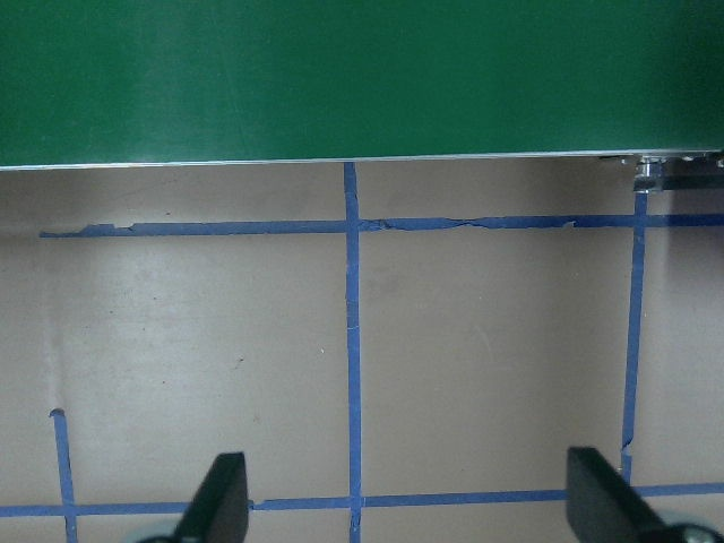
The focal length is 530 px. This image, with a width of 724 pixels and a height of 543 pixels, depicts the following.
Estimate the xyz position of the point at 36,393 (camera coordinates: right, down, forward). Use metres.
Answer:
(-0.274, 0.102, 0.439)

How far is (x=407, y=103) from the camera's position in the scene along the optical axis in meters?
0.345

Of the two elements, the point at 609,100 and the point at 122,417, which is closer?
the point at 609,100

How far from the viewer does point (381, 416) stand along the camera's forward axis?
0.455 meters

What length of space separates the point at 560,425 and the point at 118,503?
39.4 cm

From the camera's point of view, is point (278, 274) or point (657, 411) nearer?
point (278, 274)

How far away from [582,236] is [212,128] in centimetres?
30.2

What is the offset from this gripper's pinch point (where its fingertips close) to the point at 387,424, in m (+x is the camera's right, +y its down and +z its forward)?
(0.008, 0.075, 0.296)

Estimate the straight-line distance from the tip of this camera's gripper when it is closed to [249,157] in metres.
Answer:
0.243

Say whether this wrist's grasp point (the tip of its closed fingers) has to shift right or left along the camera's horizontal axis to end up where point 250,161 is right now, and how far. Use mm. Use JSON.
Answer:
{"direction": "left", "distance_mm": 86}

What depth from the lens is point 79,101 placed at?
13.35 inches

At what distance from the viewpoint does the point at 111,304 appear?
1.418 ft

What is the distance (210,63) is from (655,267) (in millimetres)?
382

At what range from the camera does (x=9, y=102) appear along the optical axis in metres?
0.337

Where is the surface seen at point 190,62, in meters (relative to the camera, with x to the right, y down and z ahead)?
(-0.112, -0.135, 0.340)

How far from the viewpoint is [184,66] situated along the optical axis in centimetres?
34.0

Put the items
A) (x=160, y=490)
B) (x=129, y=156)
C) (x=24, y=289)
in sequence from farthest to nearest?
(x=160, y=490)
(x=24, y=289)
(x=129, y=156)

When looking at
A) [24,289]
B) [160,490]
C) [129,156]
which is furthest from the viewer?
[160,490]

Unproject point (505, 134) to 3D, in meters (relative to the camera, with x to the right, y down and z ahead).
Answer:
(0.093, -0.091, 0.347)

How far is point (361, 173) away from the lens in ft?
1.386

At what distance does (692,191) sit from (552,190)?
11.8 cm

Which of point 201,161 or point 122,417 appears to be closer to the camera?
point 201,161

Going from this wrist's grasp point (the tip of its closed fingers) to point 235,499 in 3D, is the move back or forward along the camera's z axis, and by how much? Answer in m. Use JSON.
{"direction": "back", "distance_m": 0.027}

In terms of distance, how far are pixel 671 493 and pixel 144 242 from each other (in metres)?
0.512

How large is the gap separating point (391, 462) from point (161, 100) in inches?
13.43

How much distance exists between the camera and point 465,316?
44.4 cm

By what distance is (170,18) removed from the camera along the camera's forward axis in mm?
337
